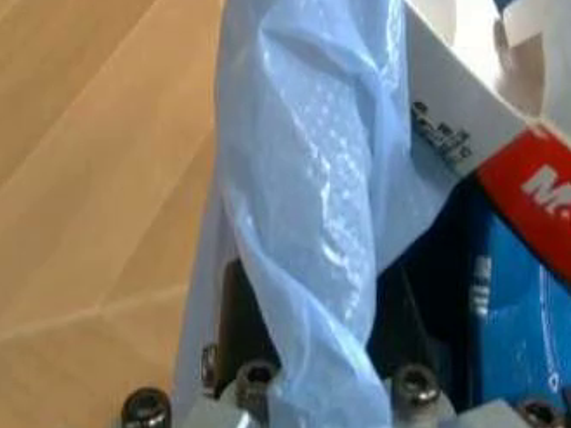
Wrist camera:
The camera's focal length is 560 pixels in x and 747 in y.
Prompt: So which is further, the spot at pixel <51, 136> or the spot at pixel <58, 305>?
Response: The spot at pixel <51, 136> is farther.

Prompt: Tell me how far into the scene the spot at pixel <61, 168> sits, measured from the camera. Answer in cm.
Response: It's roughly 59.3 cm from the lens.

Prompt: Depth of the spot at pixel <115, 108> from the viewer in cm?
Response: I'd say 64.3 cm.

Prompt: How far would I have to move to get from the spot at pixel <132, 52> to the spot at pixel <58, 305> in a straight line in cm?
Response: Roughly 27.3 cm in a straight line.

Prompt: Depth estimate for the spot at pixel <158, 106>, please. Answer in cm.
Response: I'd estimate 65.4 cm.

